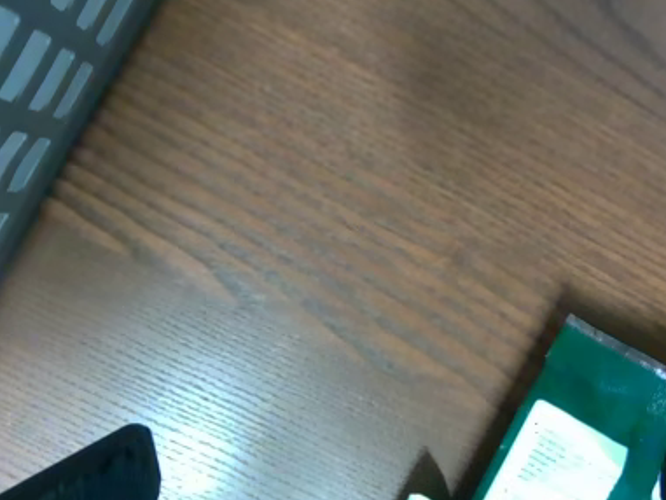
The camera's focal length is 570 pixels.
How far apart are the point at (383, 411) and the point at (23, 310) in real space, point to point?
approximately 194 mm
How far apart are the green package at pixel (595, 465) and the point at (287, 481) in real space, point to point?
approximately 161 mm
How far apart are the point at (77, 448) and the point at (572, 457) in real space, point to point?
approximately 254 mm
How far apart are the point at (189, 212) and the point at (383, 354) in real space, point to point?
approximately 127 mm
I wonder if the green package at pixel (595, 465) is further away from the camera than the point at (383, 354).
no
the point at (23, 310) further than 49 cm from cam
no
